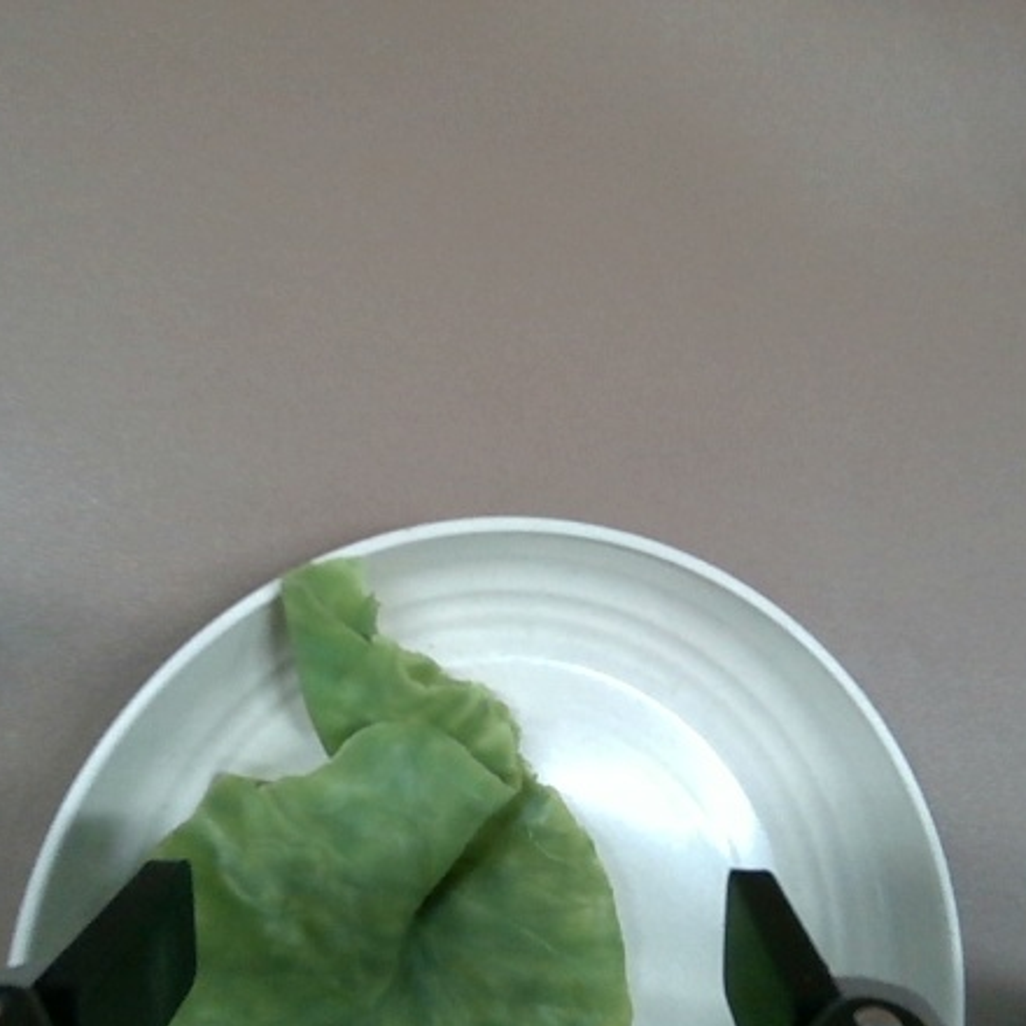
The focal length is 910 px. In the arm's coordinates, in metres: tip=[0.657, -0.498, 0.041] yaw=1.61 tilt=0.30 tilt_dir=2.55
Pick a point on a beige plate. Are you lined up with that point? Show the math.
Beige plate: at (791, 724)
Where the gripper would land: (447, 883)
Error right in the picture: about 0.081 m
Error up in the picture: about 0.031 m
Picture right, in the arm's axes = (cos(yaw), sin(yaw)) = (cos(1.61), sin(1.61)) = (-0.039, 0.999)
Picture up, in the arm's axes = (-sin(yaw), cos(yaw)) = (-0.999, -0.039)
Move = error right * picture right + error up * picture up = 0.081 * (-0.039, 0.999) + 0.031 * (-0.999, -0.039) = (-0.034, 0.080) m
New position = tip + move = (0.657, -0.498) + (-0.034, 0.080) = (0.623, -0.418) m
Distance to move = sqrt((-0.034)^2 + 0.080^2) = 0.087 m
Lined up (within 0.02 m)? 0.087 >= 0.02, so no
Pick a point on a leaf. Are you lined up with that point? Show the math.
Leaf: at (406, 933)
Where the gripper would land: (447, 883)
Error right in the picture: about -0.008 m
Error up in the picture: about -0.011 m
Picture right, in the arm's axes = (cos(yaw), sin(yaw)) = (cos(1.61), sin(1.61)) = (-0.039, 0.999)
Picture up, in the arm's axes = (-sin(yaw), cos(yaw)) = (-0.999, -0.039)
Move = error right * picture right + error up * picture up = -0.008 * (-0.039, 0.999) + (-0.011) * (-0.999, -0.039) = (0.011, -0.008) m
New position = tip + move = (0.657, -0.498) + (0.011, -0.008) = (0.668, -0.506) m
Distance to move = sqrt(0.011^2 + (-0.008)^2) = 0.014 m
Lined up (within 0.02 m)? 0.014 < 0.02, so yes
